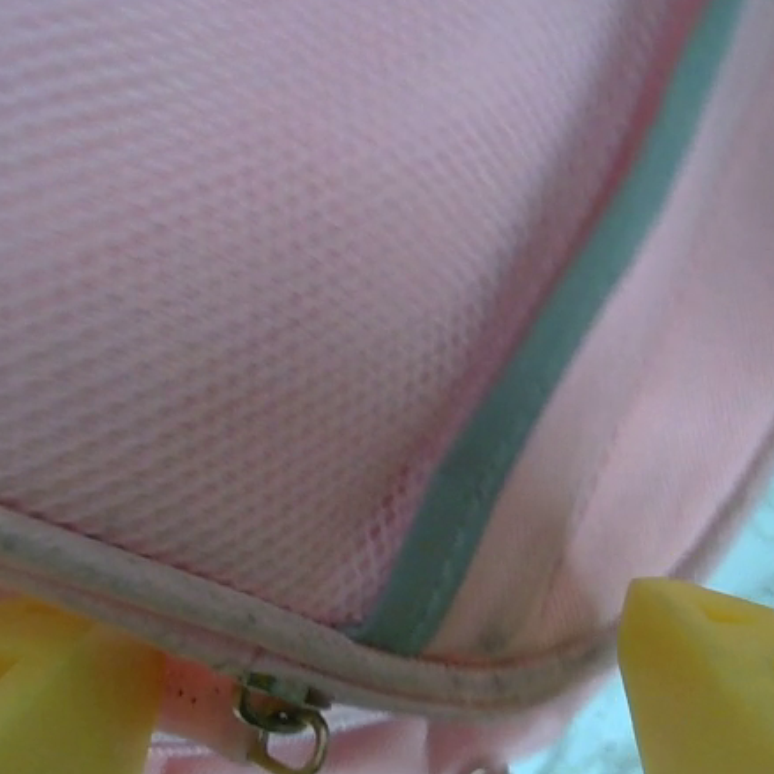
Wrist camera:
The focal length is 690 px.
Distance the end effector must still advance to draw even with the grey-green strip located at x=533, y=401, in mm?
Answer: 7 mm
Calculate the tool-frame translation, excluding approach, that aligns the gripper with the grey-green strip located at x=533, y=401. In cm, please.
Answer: right 1.7 cm, then up 3.0 cm
